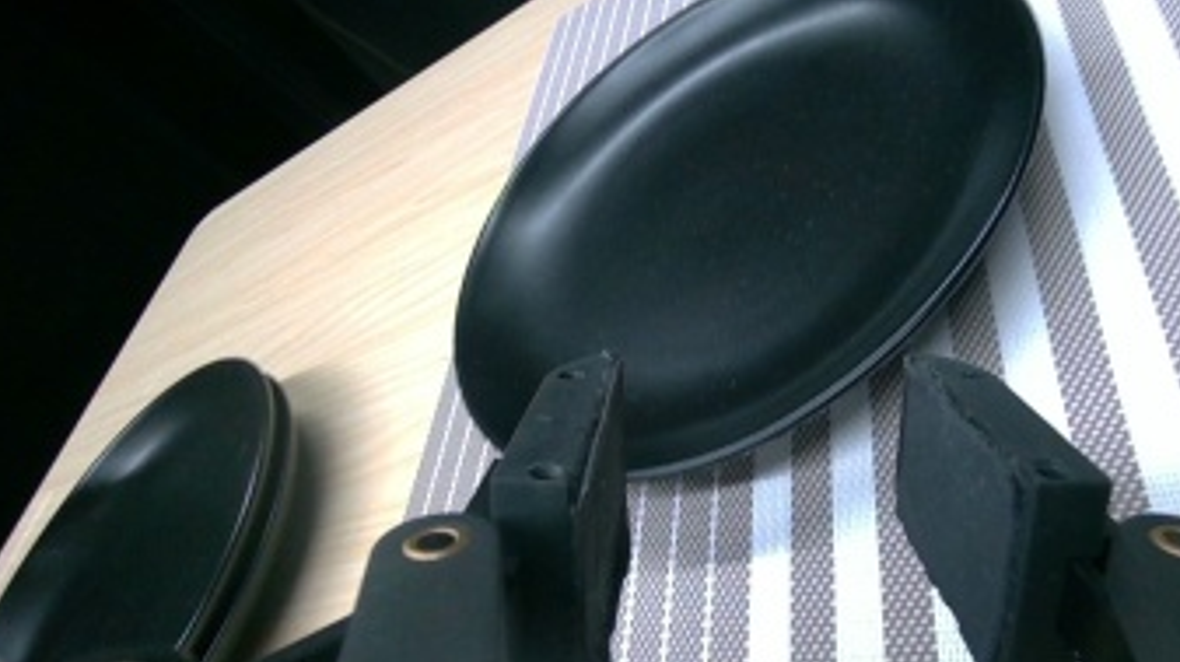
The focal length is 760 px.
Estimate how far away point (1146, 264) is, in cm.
18.0
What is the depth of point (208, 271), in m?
0.594
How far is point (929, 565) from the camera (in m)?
0.094
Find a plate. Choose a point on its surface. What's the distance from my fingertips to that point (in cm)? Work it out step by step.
Where the fingertips would meet: pixel (755, 418), depth ≈ 11.2 cm
Plate: pixel (744, 211), depth ≈ 26.7 cm
Ahead = object depth - fingertip depth = 26.7 - 11.2 = 15.5 cm
Right of the fingertips ≈ 0.9 cm
Down from the fingertips ≈ -6.1 cm
Total distance = sqrt(ahead^2 + right^2 + down^2) = sqrt(15.5^2 + 0.9^2 + (-6.1)^2) = 16.7 cm
